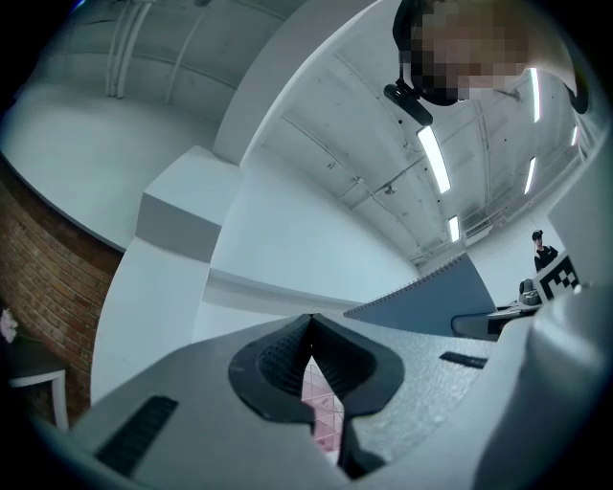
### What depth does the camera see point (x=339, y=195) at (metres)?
2.27 meters

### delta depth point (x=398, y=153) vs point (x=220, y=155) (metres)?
0.98 meters

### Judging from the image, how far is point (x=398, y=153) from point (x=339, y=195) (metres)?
1.16 meters

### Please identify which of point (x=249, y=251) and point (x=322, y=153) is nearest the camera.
point (x=249, y=251)

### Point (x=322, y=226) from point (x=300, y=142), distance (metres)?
1.12 meters

